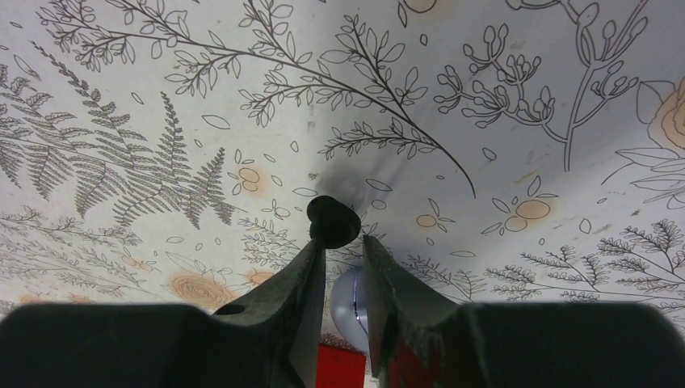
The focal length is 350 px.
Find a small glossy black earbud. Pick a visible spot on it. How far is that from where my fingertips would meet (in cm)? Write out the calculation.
Where the fingertips would meet: at (343, 241), depth ≈ 14.9 cm
Small glossy black earbud: at (333, 220), depth ≈ 14.4 cm
Forward = object depth − fingertip depth = 14.4 − 14.9 = -0.5 cm
Right of the fingertips ≈ -0.4 cm
Down from the fingertips ≈ -0.9 cm
Straight-line distance = √(forward² + right² + down²) = √((-0.5)² + (-0.4)² + (-0.9)²) = 1.1 cm
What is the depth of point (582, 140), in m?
0.115
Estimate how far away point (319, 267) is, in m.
0.117
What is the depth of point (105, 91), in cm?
12.7
